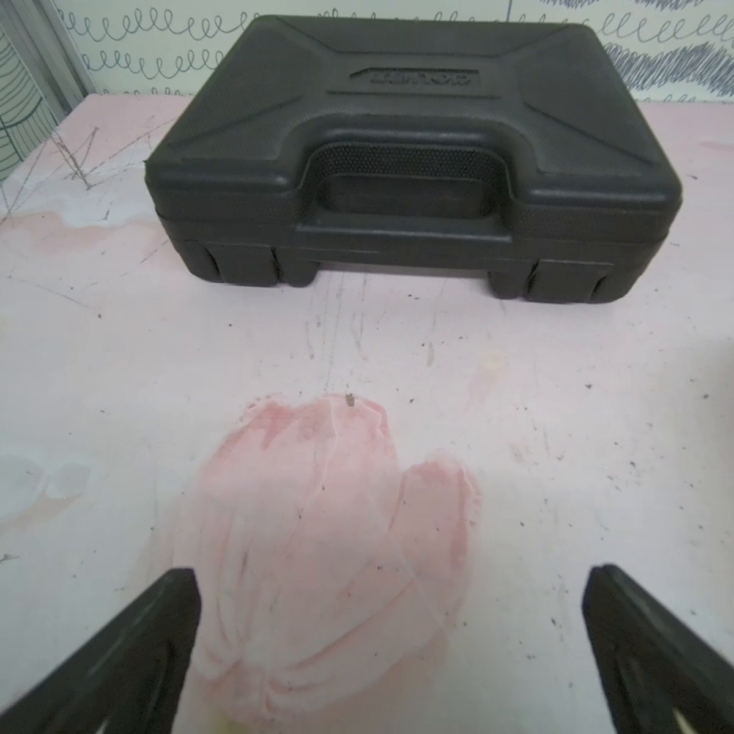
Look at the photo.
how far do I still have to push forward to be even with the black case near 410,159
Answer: Around 0.154 metres to go.
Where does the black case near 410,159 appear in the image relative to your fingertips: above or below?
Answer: The black case near 410,159 appears above the fingertips in the image.
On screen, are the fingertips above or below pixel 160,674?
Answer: The fingertips appear above pixel 160,674 in the picture.
